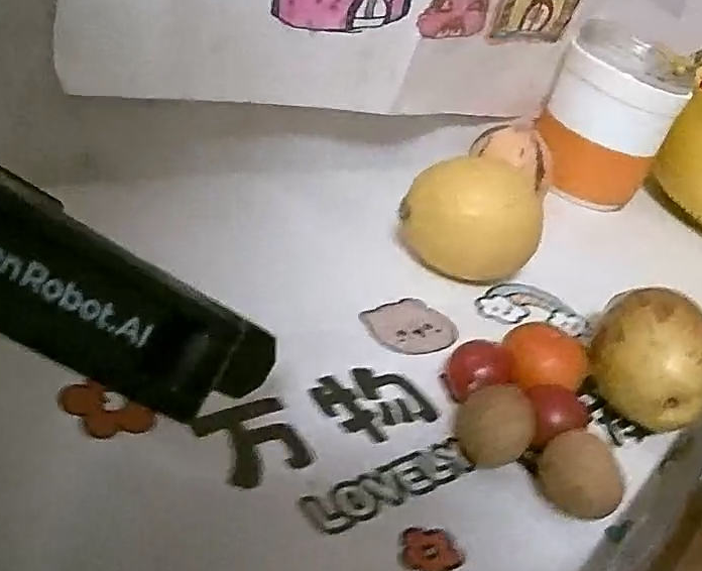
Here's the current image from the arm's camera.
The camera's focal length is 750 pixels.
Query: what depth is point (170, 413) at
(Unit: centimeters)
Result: I'd estimate 11.8 cm.
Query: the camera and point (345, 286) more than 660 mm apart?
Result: no
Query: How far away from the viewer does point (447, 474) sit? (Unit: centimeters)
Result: Depth: 23.0 cm.
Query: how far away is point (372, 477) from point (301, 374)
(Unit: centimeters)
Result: About 4.9 cm, straight-line.
